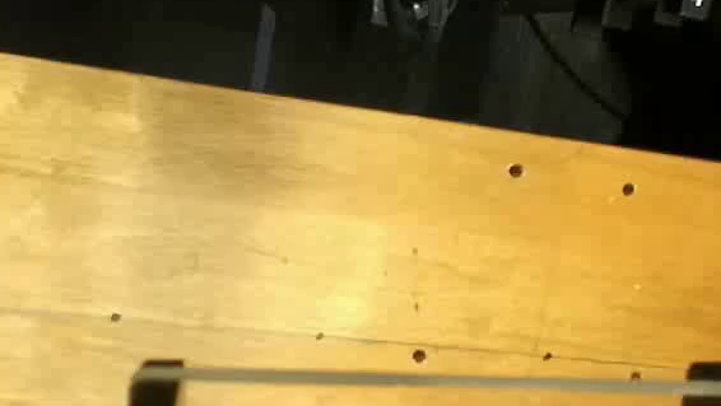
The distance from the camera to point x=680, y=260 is 25.6 inches.
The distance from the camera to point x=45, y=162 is 20.3 inches.
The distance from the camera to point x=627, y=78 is 58.4 inches.
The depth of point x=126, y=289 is 21.3 inches.
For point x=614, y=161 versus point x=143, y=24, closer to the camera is point x=614, y=161.
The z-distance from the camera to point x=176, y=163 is 21.2 inches.
